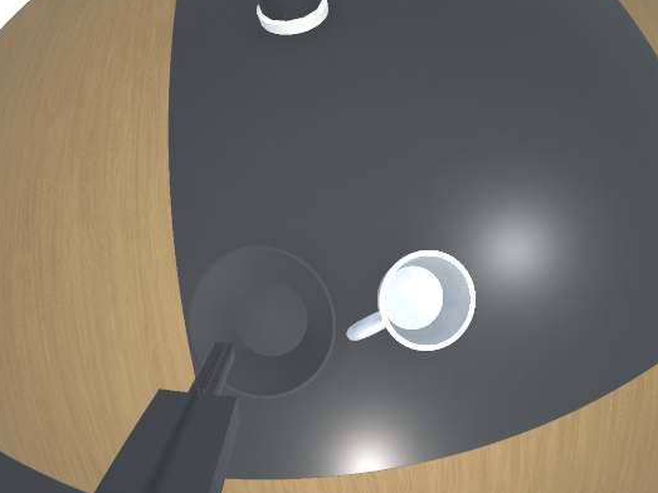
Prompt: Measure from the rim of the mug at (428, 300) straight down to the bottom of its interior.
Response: About 64 millimeters.

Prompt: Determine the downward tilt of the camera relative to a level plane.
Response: About 81°.

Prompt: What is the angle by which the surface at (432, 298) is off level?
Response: About 0°.

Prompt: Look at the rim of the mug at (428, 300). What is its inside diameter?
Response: About 63 millimeters.

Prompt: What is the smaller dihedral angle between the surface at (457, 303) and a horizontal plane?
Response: About 87°.

